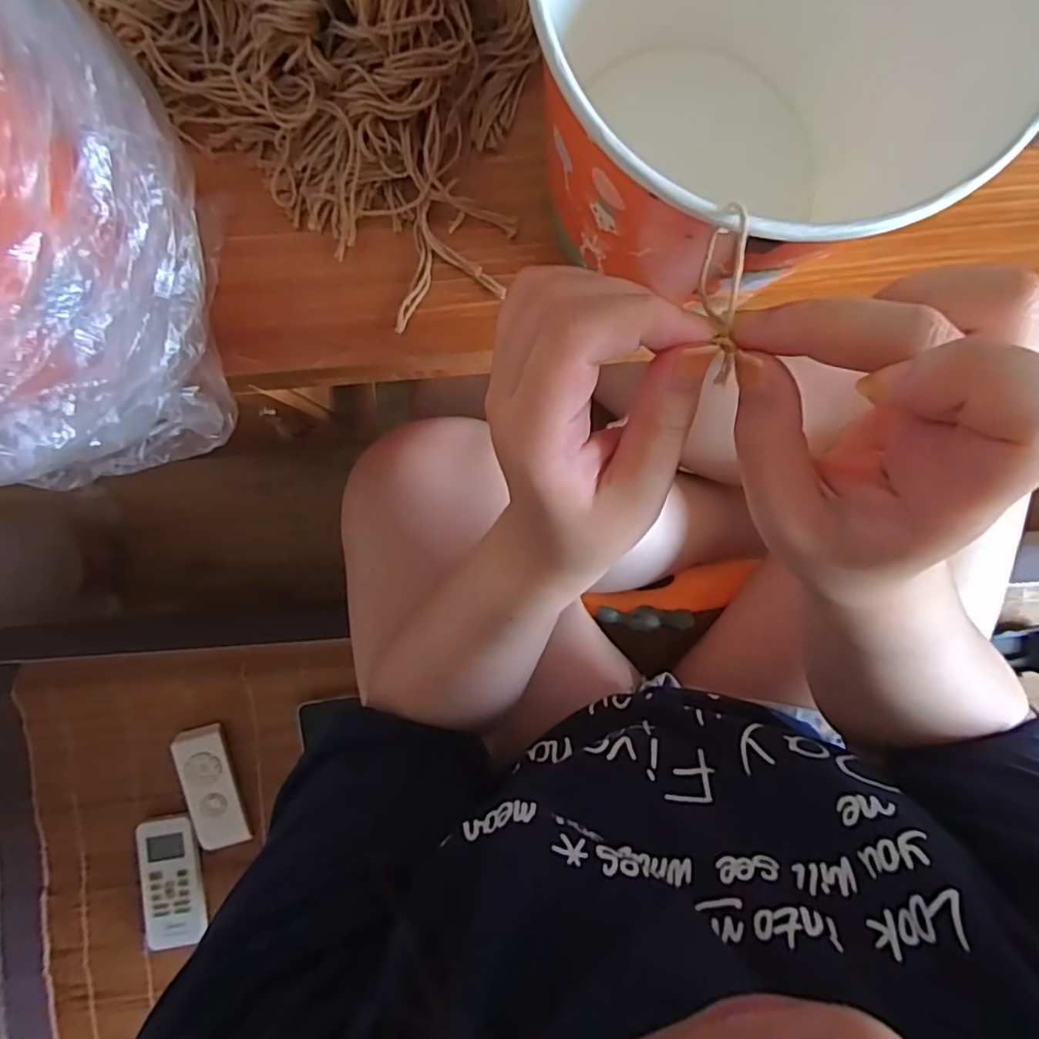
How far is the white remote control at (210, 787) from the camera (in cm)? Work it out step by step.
Edge pixels: (192, 729), (225, 848)
Real span across the line of sight ≈ 13.0 cm
Span in the image = sqrt((225 - 192)^2 + (848 - 729)^2) = 123 px
Focal length ≈ 600 px
Depth = focal length * real span / span in the image = 600 * 13.0 / 123 = 63.4 cm
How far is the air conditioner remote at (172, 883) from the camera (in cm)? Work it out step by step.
Edge pixels: (166, 817), (178, 948)
Real span across the line of sight ≈ 13.9 cm
Span in the image = sqrt((178 - 166)^2 + (948 - 817)^2) = 132 px
Depth = focal length * real span / span in the image = 600 * 13.9 / 132 = 63.2 cm
